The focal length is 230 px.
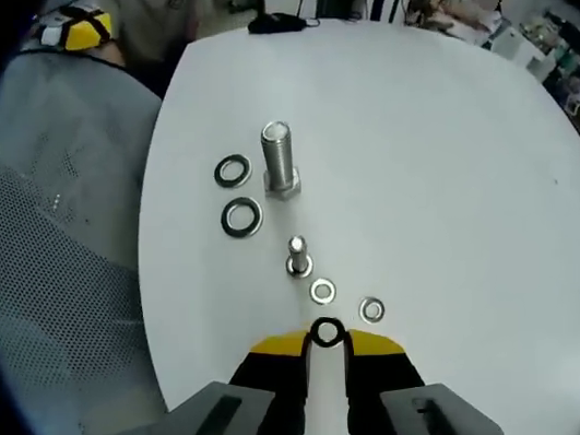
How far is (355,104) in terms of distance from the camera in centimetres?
24.3

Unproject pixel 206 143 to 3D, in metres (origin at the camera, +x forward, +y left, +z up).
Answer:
(0.231, 0.091, 0.080)

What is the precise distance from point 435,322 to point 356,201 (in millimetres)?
125

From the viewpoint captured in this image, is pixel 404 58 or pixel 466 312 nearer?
pixel 466 312

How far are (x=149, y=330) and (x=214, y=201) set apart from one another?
13.2 centimetres

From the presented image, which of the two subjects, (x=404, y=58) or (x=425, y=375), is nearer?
(x=425, y=375)

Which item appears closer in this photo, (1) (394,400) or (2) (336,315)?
(1) (394,400)

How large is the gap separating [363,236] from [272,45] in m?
0.358

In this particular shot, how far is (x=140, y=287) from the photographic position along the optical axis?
0.575 ft

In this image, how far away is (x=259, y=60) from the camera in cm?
29.8

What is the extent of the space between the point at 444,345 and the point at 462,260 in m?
0.079

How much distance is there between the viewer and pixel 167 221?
0.198 m

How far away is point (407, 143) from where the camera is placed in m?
0.217

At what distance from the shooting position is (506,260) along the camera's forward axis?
159 millimetres

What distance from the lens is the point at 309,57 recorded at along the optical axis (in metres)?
0.295

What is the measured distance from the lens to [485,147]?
0.714ft

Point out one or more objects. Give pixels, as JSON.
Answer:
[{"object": "grey mesh chair", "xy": [50, 240]}]

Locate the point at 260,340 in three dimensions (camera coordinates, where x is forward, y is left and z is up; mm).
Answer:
(154, 24, -90)
